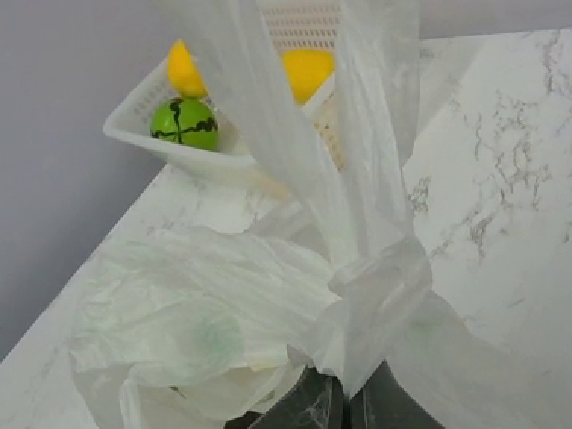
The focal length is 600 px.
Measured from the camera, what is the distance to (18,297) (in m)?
0.813

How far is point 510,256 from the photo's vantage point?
44.8 cm

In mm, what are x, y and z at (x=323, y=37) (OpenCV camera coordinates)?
(48, -217, 750)

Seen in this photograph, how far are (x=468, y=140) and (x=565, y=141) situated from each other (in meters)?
0.095

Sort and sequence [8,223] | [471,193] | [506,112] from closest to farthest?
[471,193]
[506,112]
[8,223]

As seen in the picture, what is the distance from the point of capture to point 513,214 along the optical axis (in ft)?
1.560

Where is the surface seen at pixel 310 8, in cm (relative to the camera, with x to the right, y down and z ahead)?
(3.1, -24.7, 73.7)

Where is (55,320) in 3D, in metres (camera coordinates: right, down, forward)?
(-0.278, 0.130, 0.745)

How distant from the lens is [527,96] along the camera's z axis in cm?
56.4

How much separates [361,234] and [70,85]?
0.799 meters

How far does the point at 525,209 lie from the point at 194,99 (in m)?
0.457

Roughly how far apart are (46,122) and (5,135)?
53 mm

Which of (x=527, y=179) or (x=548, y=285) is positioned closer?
(x=548, y=285)

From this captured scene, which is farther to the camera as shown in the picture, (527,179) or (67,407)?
(67,407)

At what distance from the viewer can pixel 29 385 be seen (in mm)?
680

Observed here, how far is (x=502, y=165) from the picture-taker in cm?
51.9

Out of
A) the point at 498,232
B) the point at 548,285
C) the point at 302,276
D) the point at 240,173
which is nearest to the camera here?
the point at 302,276

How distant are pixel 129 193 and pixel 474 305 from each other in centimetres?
60.1

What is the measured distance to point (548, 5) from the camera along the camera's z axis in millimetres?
618

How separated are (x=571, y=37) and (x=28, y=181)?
66.9 cm

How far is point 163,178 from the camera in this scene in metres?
0.846

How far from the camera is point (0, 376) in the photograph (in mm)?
724
